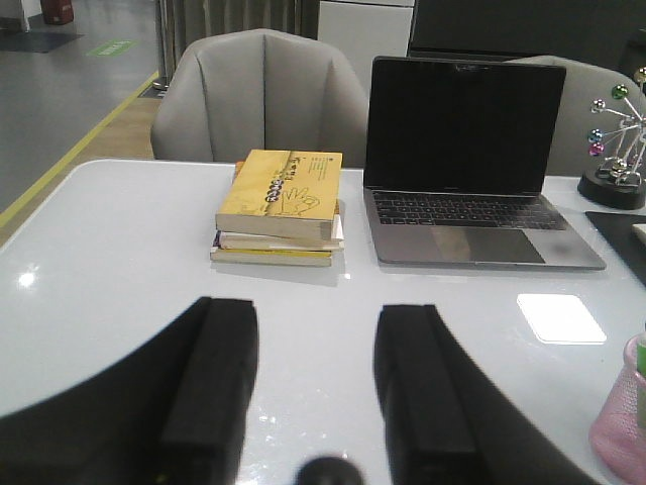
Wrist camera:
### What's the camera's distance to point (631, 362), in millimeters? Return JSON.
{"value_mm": 389}

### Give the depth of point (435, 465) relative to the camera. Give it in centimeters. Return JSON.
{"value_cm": 7}

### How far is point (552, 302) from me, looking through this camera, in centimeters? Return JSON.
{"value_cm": 60}

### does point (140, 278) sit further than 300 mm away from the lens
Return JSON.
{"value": true}

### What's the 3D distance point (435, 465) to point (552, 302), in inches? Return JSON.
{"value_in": 23}

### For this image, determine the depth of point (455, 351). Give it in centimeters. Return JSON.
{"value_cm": 10}

